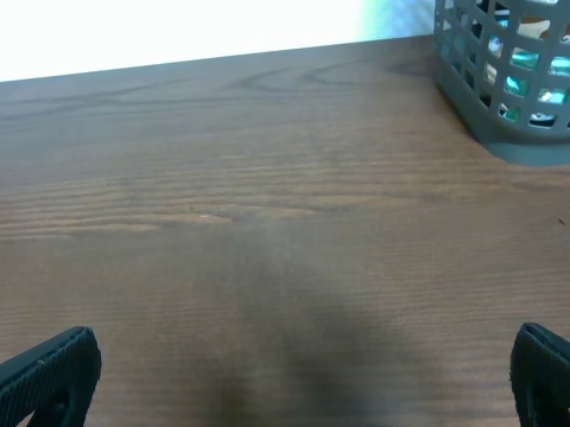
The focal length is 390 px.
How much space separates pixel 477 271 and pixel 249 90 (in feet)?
1.12

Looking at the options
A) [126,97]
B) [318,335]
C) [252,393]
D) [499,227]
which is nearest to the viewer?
[252,393]

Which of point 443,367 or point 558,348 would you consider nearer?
point 558,348

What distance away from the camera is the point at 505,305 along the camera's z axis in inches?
9.76

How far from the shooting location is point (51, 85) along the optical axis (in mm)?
552

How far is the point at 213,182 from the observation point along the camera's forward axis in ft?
1.19

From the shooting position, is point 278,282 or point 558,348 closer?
point 558,348

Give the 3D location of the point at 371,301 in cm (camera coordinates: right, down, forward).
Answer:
(5.7, 5.9, 25.8)

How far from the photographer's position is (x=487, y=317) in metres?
0.24

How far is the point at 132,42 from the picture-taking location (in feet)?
1.82

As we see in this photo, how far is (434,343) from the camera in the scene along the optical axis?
9.19 inches

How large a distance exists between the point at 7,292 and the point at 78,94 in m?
0.33

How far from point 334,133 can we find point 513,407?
0.924ft

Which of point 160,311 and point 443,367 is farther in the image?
point 160,311

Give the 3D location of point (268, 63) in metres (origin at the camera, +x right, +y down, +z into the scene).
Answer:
(-0.023, -0.211, 0.540)

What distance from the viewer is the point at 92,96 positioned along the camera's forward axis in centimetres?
51.5

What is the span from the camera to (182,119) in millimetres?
451

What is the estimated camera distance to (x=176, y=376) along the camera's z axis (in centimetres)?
23.1

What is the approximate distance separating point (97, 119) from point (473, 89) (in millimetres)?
418

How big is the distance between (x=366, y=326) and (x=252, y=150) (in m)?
0.22

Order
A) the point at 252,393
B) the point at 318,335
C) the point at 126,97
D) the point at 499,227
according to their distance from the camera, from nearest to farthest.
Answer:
1. the point at 252,393
2. the point at 318,335
3. the point at 499,227
4. the point at 126,97

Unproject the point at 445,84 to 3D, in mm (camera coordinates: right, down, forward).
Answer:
(180, -145, 433)

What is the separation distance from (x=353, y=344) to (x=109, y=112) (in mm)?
411
